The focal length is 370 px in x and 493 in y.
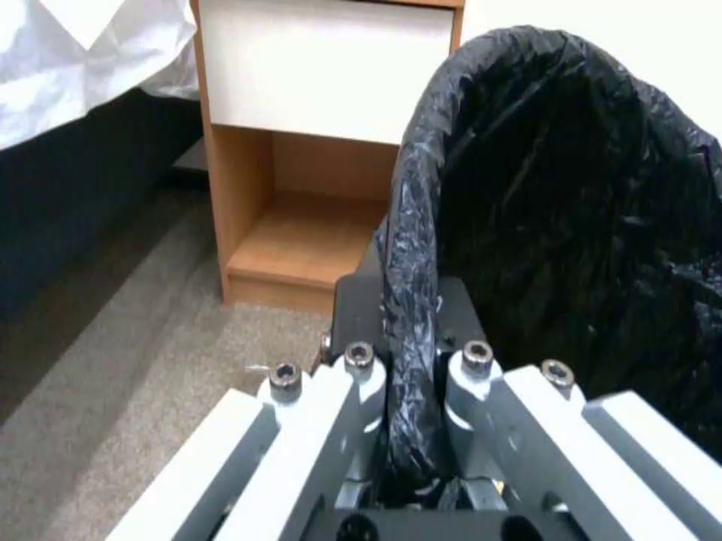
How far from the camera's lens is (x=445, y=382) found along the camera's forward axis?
0.096 m

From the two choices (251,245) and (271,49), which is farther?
(251,245)

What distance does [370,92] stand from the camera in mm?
546

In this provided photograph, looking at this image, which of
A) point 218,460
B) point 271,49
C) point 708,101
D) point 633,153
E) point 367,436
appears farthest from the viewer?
point 708,101

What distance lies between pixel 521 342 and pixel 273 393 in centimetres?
18.0

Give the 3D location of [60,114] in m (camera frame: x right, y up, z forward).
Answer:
(-0.304, 0.118, 0.371)

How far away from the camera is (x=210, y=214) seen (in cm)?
96.5

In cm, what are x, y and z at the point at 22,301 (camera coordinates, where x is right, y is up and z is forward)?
(-38.5, -2.8, 41.7)

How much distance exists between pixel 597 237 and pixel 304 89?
1.489ft

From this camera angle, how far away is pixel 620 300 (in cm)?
20.9

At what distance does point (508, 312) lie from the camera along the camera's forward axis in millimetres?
219

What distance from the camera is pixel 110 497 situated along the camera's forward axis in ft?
1.553

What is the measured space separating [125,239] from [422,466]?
968mm

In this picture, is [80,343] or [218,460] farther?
[80,343]

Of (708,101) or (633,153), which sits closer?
(633,153)

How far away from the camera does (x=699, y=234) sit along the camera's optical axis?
18.7cm

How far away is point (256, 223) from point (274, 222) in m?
0.040

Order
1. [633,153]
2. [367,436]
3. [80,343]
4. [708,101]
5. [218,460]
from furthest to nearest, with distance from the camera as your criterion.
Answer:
[708,101], [80,343], [633,153], [367,436], [218,460]

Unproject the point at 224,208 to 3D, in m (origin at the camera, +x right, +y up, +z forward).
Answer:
(-0.245, 0.083, 0.670)

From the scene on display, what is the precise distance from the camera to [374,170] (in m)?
0.910

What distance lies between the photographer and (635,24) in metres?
0.770

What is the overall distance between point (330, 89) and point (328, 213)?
13.46 inches

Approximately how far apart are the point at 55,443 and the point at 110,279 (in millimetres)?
310
